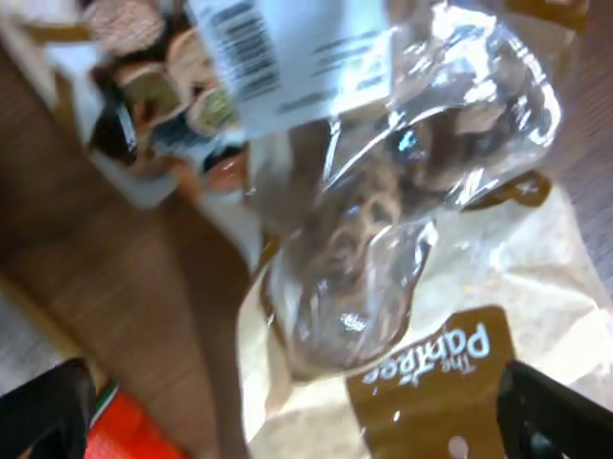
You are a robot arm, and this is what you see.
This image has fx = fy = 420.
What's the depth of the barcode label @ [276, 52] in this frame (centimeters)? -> 10.9 cm.
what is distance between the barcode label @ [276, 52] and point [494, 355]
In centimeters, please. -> 14.3 cm.
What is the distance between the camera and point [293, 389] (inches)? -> 6.1 in.
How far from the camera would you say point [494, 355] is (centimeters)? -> 16.9 cm.
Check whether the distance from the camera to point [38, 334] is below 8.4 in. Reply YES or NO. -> YES.
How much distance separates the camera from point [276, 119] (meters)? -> 0.116 m.
